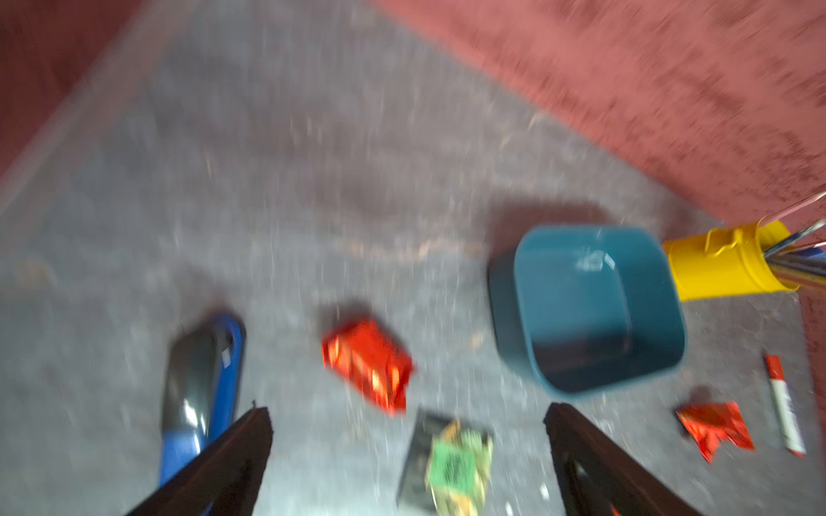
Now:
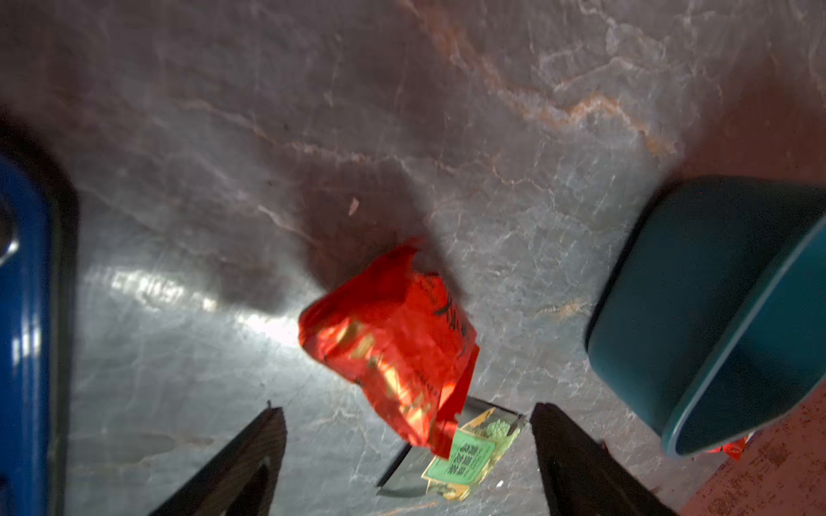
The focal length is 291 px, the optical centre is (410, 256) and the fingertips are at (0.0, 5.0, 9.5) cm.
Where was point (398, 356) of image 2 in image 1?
[361, 350]
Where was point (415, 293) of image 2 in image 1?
[362, 326]
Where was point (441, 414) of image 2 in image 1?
[395, 386]
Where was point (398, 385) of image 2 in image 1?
[363, 366]
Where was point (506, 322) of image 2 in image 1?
[437, 354]
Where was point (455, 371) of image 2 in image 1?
[395, 362]
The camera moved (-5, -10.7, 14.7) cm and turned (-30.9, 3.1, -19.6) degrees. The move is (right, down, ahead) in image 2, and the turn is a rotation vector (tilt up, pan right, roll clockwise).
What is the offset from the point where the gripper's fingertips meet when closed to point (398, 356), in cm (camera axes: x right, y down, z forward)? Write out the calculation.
Match in image 1: (361, 350)
Lens distortion: small
Without the rotation = (361, 350) rotated by (30.9, -3.1, 19.6) degrees = (343, 167)
Disparity in y = 167 - 356 = -189 px
Pixels from centre = 167 - 256 = -89 px
Depth = (focal length × move down - pixels from centre × move ahead) / disparity = (291 × (-10.7) - (-89) × 14.7) / (-189) = (-3113.7 - (-1308.3)) / (-189) = -1805.4 / (-189) = 9.6 cm
Right of the camera ≈ -0.4 cm
Down from the camera ≈ 3.1 cm
Offset = (right, down, depth) - fingertips = (-0.4, 3.1, 9.6) - (0.0, 5.0, 9.5) = (-0.4, -1.9, 0.1) cm
Between the fingers? maybe
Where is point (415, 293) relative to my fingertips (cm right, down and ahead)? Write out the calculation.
Match in image 1: (362, 326)
Lens distortion: small
Without the rotation = (362, 326) rotated by (30.9, -3.1, 19.6) degrees = (350, 143)
Disparity in y = 143 - 293 = -150 px
Pixels from centre = 143 - 256 = -113 px
Depth = (focal length × move down - pixels from centre × move ahead) / disparity = (291 × (-10.7) - (-113) × 14.7) / (-150) = (-3113.7 - (-1661.1)) / (-150) = -1452.6 / (-150) = 9.7 cm
Right of the camera = (x - centre x) × depth / focal length = (415 - 410) × 9.7 / 291 = 0.2 cm
Down from the camera = (y - centre y) × depth / focal length = (293 - 256) × 9.7 / 291 = 1.2 cm
Offset = (right, down, depth) - fingertips = (0.2, 1.2, 9.7) - (0.0, 5.0, 9.5) = (0.2, -3.8, 0.2) cm
Between the fingers? no
